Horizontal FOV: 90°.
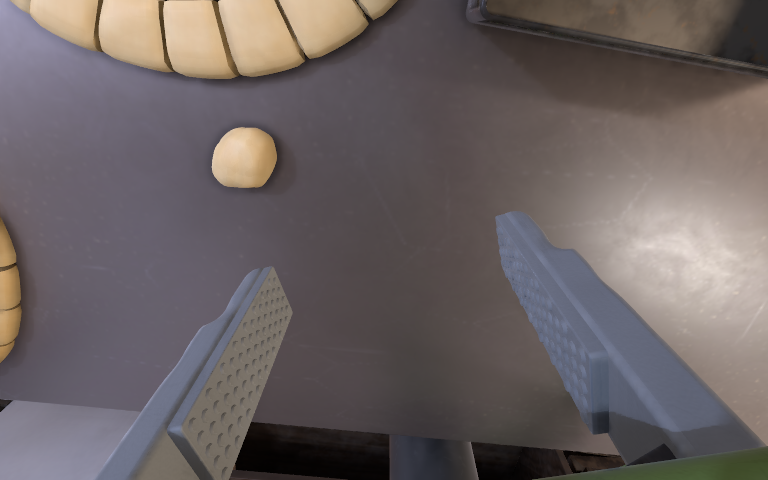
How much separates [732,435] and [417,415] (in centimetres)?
39.6

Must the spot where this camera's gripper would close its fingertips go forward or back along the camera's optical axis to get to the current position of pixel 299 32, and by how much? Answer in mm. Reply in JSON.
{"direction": "forward", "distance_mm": 100}

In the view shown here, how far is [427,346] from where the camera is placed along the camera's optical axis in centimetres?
37.3

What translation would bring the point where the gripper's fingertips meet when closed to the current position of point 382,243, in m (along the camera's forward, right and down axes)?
(0.181, -0.003, -0.005)

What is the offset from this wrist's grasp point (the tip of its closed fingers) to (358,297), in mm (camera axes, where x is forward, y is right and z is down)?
(204, -25, 44)

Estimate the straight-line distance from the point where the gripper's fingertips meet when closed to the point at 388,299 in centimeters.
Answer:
21.0

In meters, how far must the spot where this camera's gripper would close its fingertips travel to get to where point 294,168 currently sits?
0.181

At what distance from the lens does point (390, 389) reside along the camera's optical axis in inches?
15.64

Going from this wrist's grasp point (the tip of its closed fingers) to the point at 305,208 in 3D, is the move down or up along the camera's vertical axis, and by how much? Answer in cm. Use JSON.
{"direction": "up", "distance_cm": 3.4}

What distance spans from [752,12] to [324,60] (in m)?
0.282

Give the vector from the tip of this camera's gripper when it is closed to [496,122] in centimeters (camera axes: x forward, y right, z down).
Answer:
(13.8, 8.2, -9.5)

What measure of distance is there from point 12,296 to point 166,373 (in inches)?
5.75

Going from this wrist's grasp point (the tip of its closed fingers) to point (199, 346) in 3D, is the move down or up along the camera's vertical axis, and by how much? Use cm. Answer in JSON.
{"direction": "down", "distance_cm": 2.0}

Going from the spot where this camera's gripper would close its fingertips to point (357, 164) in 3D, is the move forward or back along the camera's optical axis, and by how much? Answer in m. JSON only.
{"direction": "forward", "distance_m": 0.152}

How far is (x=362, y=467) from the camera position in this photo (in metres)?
1.653

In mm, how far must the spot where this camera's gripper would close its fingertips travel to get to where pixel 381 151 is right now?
166

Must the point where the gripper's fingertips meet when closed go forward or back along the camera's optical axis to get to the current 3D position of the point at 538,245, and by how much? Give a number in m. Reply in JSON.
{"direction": "back", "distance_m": 0.039}

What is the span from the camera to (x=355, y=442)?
5.206ft

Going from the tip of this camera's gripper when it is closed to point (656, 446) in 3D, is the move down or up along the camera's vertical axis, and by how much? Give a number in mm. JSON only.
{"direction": "down", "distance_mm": 23}

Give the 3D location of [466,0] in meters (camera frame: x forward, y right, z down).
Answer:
(0.252, 0.054, -0.156)
